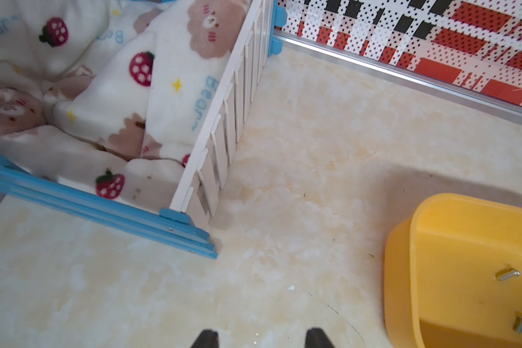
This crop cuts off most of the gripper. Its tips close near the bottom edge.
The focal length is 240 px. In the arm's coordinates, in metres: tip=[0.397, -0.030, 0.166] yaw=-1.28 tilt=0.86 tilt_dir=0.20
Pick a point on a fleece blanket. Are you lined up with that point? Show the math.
Fleece blanket: at (172, 70)
Going straight down, the gripper lands at: (242, 324)
Gap right in the image ≈ -0.078 m
Gap up in the image ≈ 0.216 m
Image right, in the arm's axes = (cos(yaw), sin(yaw)) = (cos(-1.28), sin(-1.28)) = (0.287, -0.958)
Image up, in the arm's axes = (-sin(yaw), cos(yaw)) = (0.958, 0.287)
Move = gap right × image right + gap up × image up = -0.078 × (0.287, -0.958) + 0.216 × (0.958, 0.287) = (0.185, 0.137) m
Target = tip + move = (0.397, -0.030) + (0.185, 0.137) = (0.582, 0.107) m
Length of the move = √(0.185² + 0.137²) = 0.230 m
Lined up (within 0.02 m)? 0.230 ≥ 0.02, so no
